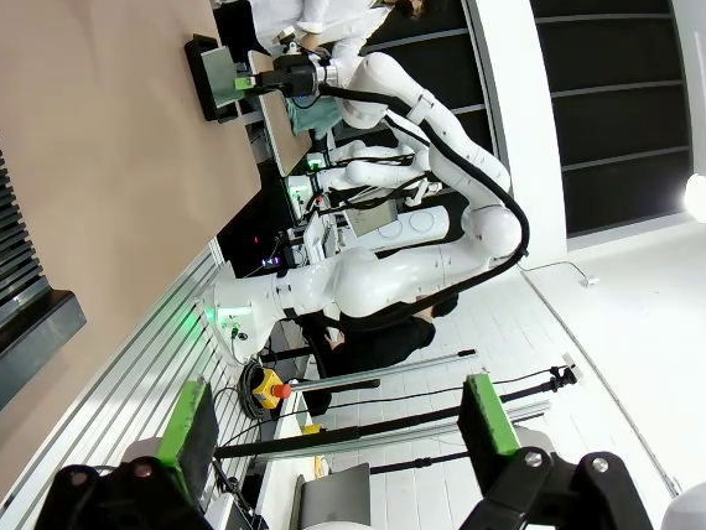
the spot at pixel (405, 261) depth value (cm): 97
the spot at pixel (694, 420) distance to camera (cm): 246
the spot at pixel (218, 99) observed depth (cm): 87
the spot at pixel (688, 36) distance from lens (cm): 394
